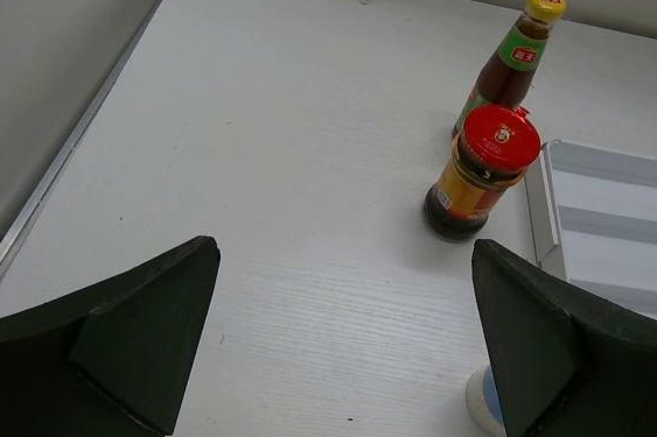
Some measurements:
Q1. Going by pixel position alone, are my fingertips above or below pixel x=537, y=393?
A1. In the photo, the fingertips are above pixel x=537, y=393.

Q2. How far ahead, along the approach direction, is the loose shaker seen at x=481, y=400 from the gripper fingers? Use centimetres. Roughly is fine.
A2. Estimated 2 centimetres.

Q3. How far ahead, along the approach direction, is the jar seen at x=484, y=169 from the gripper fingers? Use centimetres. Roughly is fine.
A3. Estimated 17 centimetres.

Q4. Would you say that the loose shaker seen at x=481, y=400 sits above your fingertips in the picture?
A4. Nope.

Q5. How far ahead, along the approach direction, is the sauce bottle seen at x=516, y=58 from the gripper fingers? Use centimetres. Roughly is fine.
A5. Estimated 29 centimetres.

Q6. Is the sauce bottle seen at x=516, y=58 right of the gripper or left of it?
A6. Right, I think.

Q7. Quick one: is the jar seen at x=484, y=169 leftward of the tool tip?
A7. nope

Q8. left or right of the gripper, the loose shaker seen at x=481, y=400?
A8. It's right for the loose shaker seen at x=481, y=400.

